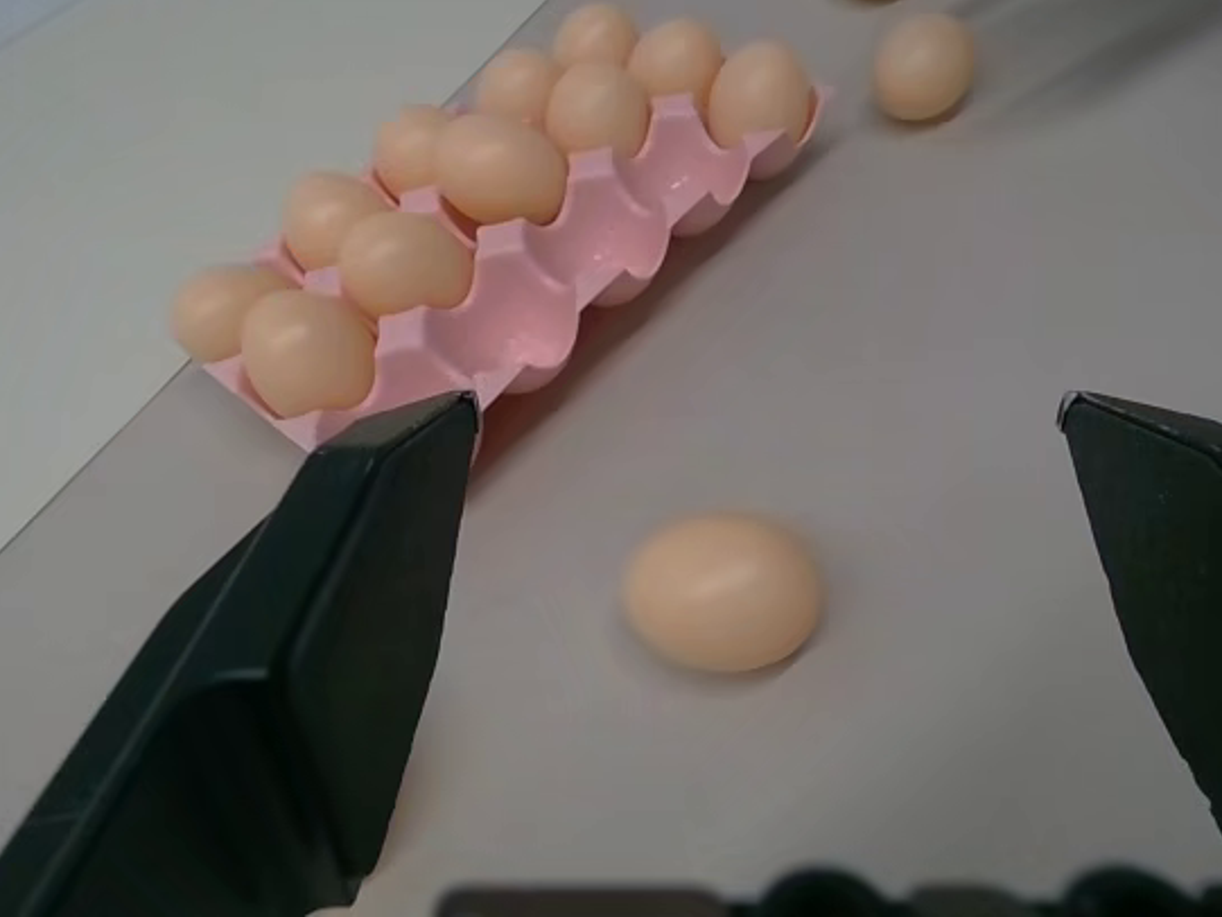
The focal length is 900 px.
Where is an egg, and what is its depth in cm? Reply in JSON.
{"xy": [721, 590], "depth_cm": 20.8}
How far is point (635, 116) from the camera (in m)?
0.338
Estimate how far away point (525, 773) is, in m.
0.216
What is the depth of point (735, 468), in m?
0.266
